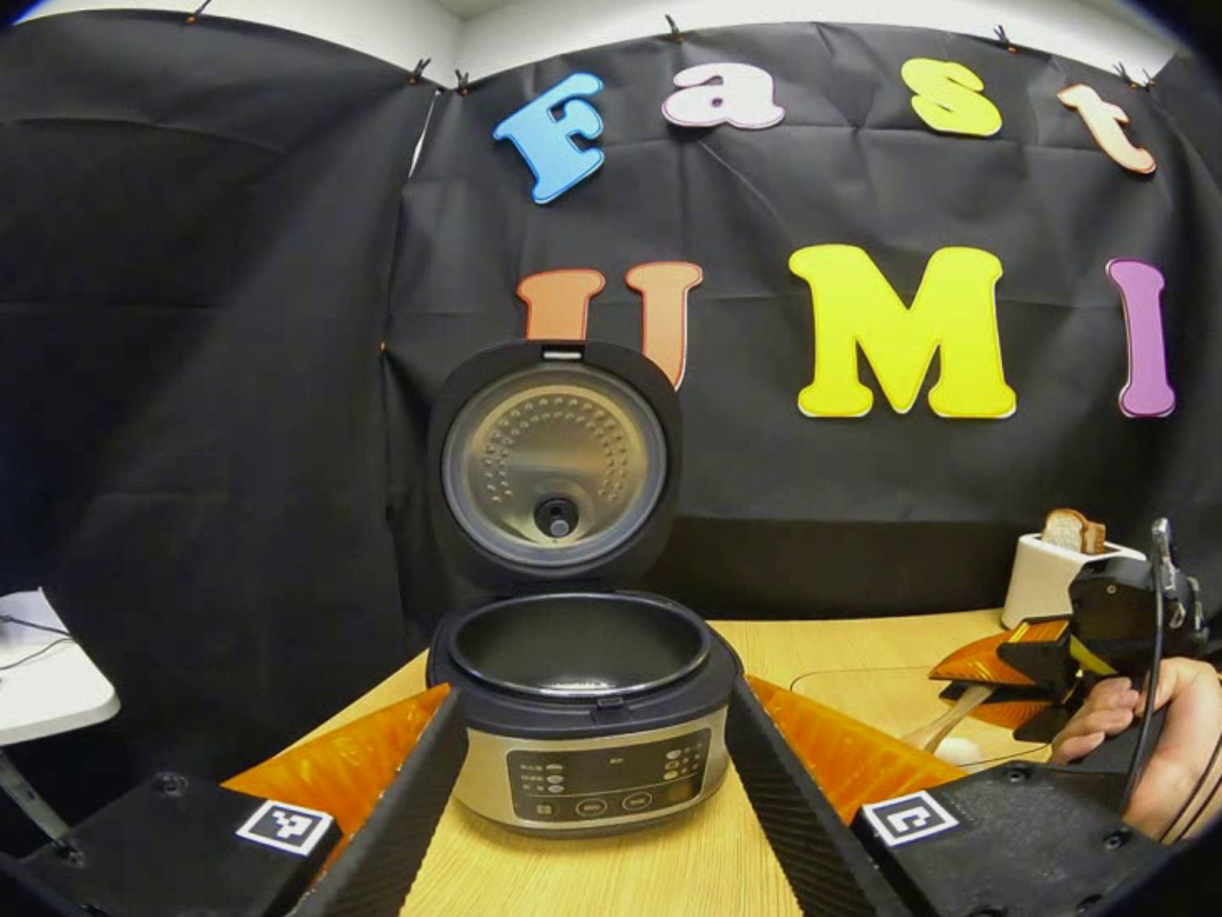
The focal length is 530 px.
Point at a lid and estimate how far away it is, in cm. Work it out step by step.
Location: (555, 409)
Edges: (429, 465), (672, 465)
Size in the image = 672 - 429 = 243 px
Physical size ≈ 20.5 cm
Distance from the camera = focal length · physical size / size in the image = 530 · 20.5 / 243 = 44.7 cm
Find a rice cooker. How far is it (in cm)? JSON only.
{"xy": [525, 479], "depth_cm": 44.7}
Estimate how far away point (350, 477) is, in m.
0.878
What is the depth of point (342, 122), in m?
0.753
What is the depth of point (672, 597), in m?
0.777
